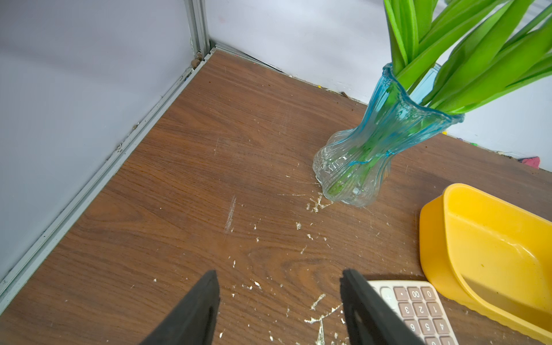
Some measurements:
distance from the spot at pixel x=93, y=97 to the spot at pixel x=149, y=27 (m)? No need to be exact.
0.15 m

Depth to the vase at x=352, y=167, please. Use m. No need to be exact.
0.26 m

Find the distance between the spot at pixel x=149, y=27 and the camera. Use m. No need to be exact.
0.33 m

